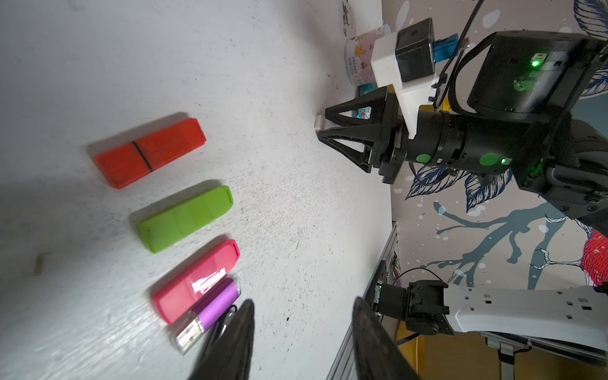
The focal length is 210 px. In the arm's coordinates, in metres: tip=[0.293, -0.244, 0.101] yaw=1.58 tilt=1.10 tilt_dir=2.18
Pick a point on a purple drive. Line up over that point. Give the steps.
Purple drive: at (218, 304)
Where the gripper would land: (200, 275)
Offset right in the picture ≈ 0.015 m
Offset up in the picture ≈ -0.023 m
Picture right, in the arm's axes = (cos(yaw), sin(yaw)) = (cos(1.58), sin(1.58)) = (-0.009, 1.000)
Picture up, in the arm's axes = (-sin(yaw), cos(yaw)) = (-1.000, -0.009)
Move = offset right × picture right + offset up × picture up = 0.015 × (-0.009, 1.000) + (-0.023) × (-1.000, -0.009) = (0.023, 0.015) m
New position = tip + move = (0.293, -0.244) + (0.023, 0.015) = (0.316, -0.229) m
Distance to move = √(0.023² + 0.015²) = 0.027 m
Already lined up (within 0.02 m)? 0.027 ≥ 0.02, so no
